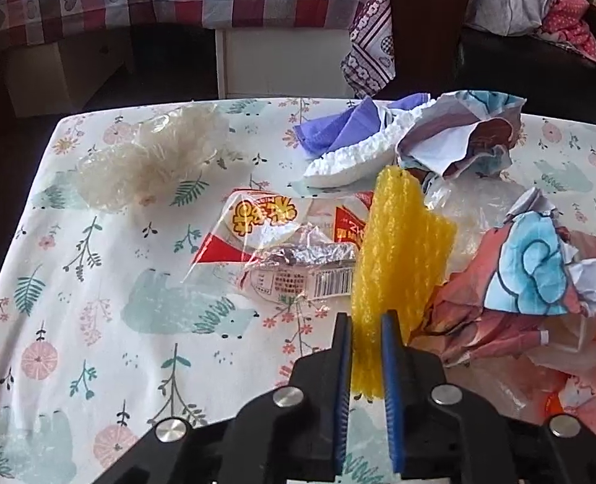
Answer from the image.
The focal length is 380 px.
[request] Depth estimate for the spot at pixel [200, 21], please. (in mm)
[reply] 793 millimeters
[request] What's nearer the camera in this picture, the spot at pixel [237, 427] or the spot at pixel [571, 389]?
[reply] The spot at pixel [237, 427]
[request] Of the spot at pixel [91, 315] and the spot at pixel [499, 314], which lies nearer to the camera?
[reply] The spot at pixel [499, 314]
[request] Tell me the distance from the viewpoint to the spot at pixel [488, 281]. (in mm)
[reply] 114 millimeters
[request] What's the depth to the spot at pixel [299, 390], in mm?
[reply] 82 millimeters
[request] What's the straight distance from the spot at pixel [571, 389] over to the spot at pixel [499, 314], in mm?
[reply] 50 millimeters
